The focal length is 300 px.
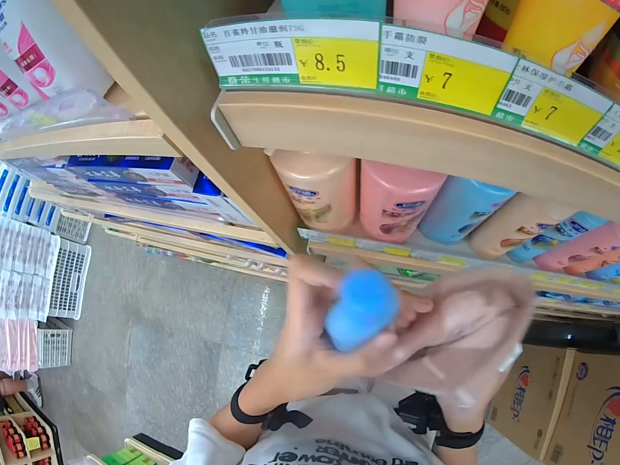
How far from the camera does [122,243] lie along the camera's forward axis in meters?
1.55

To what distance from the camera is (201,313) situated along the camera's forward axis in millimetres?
1387

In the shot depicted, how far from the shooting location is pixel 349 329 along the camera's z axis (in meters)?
0.16

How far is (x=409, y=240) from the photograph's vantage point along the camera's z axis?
0.42m

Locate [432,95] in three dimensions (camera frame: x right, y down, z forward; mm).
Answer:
(52, -62, 117)

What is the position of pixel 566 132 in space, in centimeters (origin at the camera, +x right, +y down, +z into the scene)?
(12.0, -5.1, 9.9)

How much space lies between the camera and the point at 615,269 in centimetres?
28.2

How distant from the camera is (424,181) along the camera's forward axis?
9.87 inches

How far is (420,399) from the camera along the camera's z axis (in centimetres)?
26.3

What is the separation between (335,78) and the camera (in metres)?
0.12

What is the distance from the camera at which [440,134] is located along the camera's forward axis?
0.407 feet

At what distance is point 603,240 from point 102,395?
7.538 ft

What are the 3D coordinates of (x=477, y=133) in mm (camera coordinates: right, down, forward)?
(73, -46, 116)
